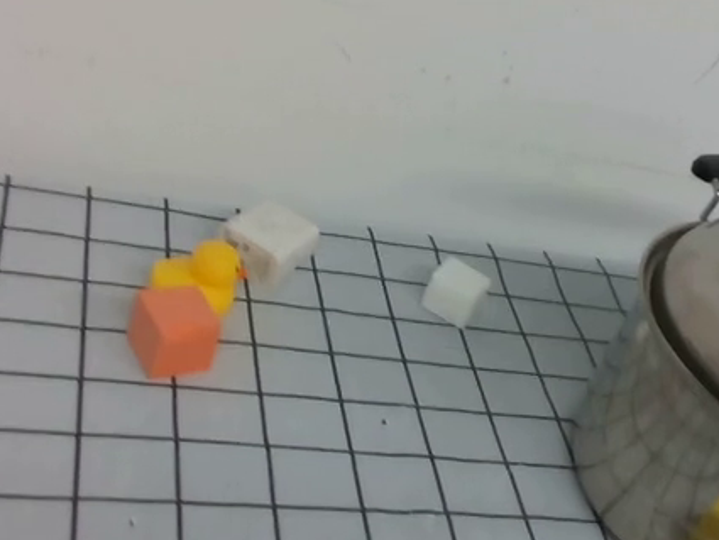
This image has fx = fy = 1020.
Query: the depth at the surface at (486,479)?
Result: About 57.1cm
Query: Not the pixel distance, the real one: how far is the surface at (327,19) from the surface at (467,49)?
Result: About 9.8cm
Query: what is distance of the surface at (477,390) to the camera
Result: About 63.3cm
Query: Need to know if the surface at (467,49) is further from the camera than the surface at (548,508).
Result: Yes
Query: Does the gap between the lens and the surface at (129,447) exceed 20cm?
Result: Yes
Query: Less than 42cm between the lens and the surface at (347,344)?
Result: No
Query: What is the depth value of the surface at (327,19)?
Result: About 65.4cm
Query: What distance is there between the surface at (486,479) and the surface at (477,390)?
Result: About 7.6cm
